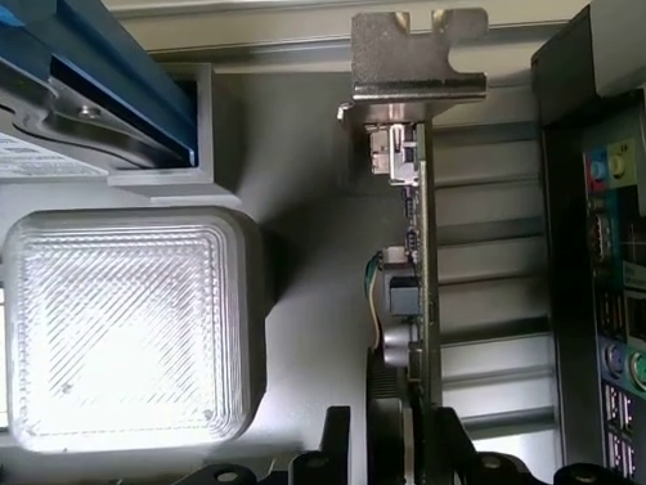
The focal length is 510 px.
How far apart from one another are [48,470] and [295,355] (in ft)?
0.334

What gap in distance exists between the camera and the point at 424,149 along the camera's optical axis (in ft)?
0.362

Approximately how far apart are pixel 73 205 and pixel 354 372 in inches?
4.90

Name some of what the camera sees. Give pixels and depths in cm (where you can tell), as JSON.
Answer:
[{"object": "white block", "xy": [138, 331], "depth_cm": 5.8}, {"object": "gpu", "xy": [418, 112]}]

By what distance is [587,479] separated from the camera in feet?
0.295

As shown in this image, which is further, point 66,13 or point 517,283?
point 517,283

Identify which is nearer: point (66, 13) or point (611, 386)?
point (66, 13)

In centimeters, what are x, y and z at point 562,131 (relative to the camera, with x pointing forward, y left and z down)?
(18.6, -9.2, -4.2)

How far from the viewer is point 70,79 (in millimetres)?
96

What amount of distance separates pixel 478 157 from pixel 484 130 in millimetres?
11

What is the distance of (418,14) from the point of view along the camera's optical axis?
20.3cm

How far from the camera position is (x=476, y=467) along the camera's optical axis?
0.304 ft

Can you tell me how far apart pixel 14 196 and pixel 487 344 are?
0.633 ft

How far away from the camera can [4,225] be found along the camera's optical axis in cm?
19.6

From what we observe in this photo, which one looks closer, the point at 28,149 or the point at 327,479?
the point at 327,479

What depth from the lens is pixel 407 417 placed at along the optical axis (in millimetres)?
119

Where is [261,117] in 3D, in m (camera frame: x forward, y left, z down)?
(0.198, 0.024, -0.049)

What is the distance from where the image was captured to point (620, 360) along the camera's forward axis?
17.3 centimetres
